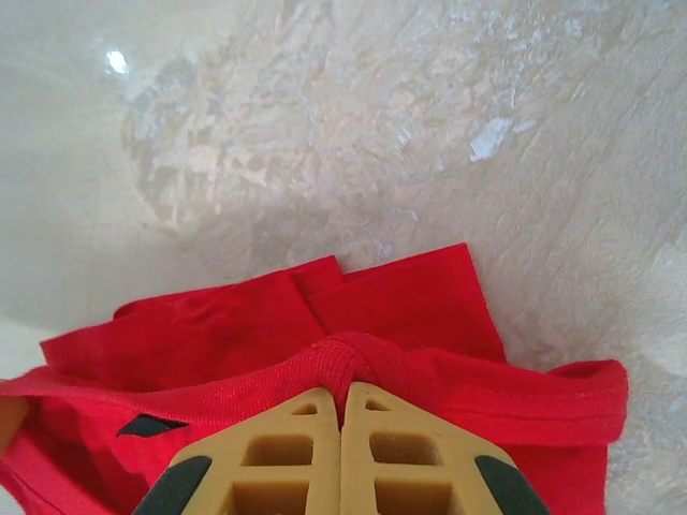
Operator: Let me know the depth of the surface at <467, 128>.
(a) 142 mm
(b) 269 mm
Robot: a
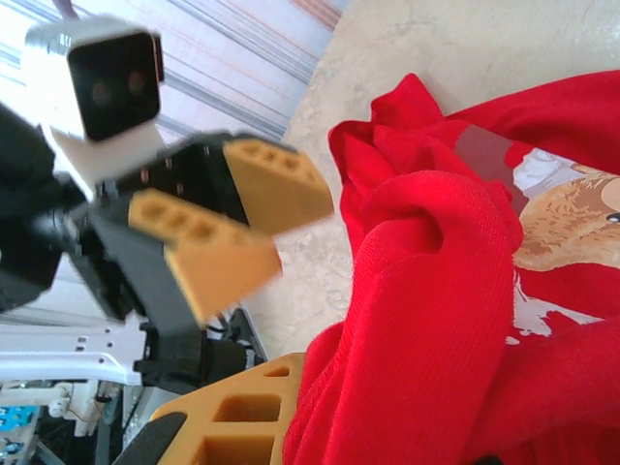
Operator: Let me know the depth of the surface at <86, 87>.
(a) 291 mm
(b) 40 mm
(c) 78 mm
(d) 151 mm
Robot: d
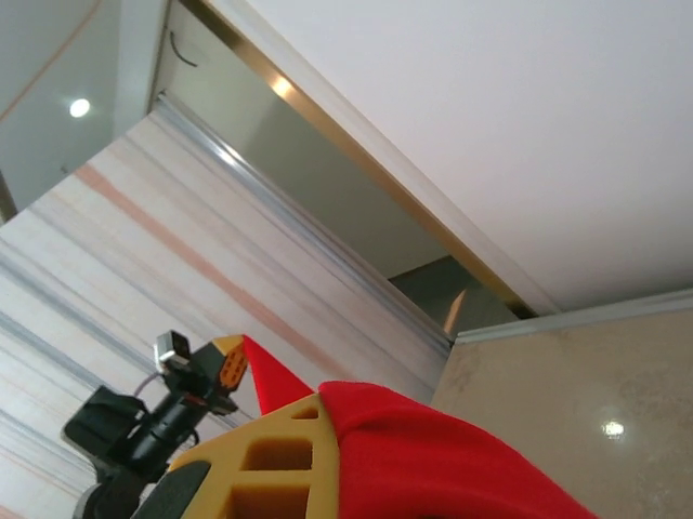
Operator: Let me know the depth of the surface at <193, 364>.
(a) 1204 mm
(b) 559 mm
(c) 260 mm
Robot: b
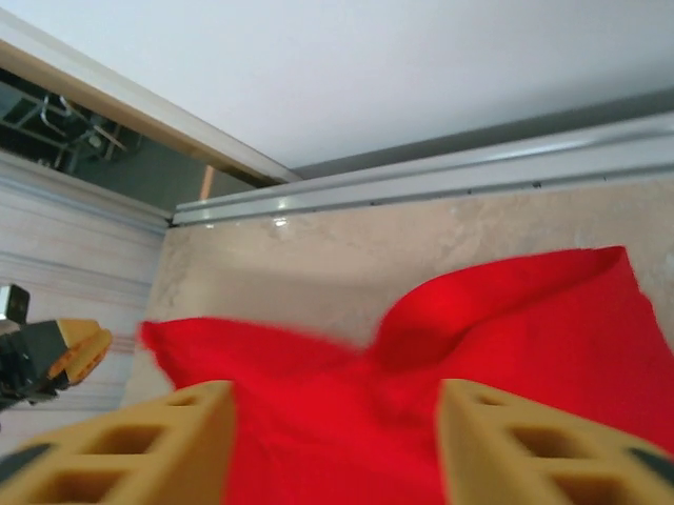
Operator: Let me know the depth of the surface at <583, 80>.
(a) 212 mm
(b) 341 mm
Robot: b
